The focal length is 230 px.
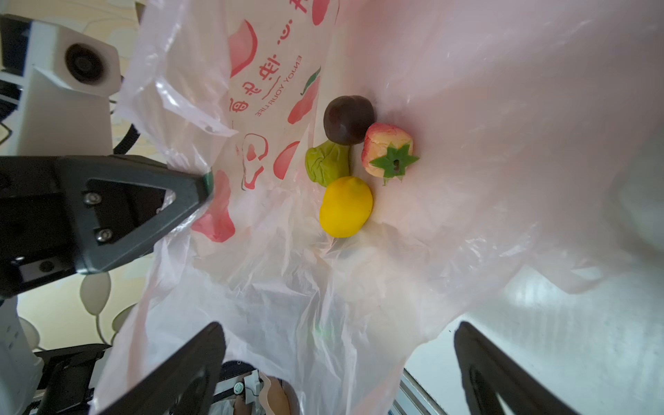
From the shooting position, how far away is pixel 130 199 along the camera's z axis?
0.153 m

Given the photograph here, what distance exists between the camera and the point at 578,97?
0.410 feet

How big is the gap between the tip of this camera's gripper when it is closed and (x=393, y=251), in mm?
182

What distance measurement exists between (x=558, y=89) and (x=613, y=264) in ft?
0.303

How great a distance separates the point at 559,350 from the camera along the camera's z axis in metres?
0.136

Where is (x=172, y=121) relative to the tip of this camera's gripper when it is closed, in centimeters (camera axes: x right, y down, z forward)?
(-7.8, -8.6, 1.5)

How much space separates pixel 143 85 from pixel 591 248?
225 mm

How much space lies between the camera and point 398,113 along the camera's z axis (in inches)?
9.89

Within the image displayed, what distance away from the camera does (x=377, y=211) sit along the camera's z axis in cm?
28.9

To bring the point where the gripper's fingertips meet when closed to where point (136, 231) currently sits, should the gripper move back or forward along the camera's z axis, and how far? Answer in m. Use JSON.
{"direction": "forward", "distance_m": 0.045}

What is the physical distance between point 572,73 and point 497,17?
0.065 m

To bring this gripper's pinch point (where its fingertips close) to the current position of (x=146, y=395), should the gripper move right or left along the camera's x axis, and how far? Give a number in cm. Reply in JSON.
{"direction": "left", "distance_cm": 4.9}

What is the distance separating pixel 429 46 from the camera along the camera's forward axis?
21.2 cm

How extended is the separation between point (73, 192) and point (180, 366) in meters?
0.136

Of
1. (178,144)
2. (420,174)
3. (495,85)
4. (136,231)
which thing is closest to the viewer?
(178,144)

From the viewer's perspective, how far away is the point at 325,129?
29.0 cm

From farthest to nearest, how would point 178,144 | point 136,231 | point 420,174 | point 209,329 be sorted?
point 420,174
point 136,231
point 178,144
point 209,329

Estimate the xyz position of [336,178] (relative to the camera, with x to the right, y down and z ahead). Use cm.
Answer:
(-0.6, -3.1, 32.4)

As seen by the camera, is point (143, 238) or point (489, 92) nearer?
point (143, 238)

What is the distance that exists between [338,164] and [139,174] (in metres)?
0.223

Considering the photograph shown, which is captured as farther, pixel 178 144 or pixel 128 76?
pixel 178 144

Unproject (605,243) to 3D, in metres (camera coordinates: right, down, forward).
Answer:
(0.135, 0.020, 0.118)

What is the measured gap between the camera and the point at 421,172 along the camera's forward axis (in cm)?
22.6

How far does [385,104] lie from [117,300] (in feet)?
2.477

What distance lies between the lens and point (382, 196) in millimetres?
280

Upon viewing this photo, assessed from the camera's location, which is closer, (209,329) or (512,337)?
(209,329)

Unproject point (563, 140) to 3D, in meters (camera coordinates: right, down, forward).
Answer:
(0.126, -0.033, 0.131)
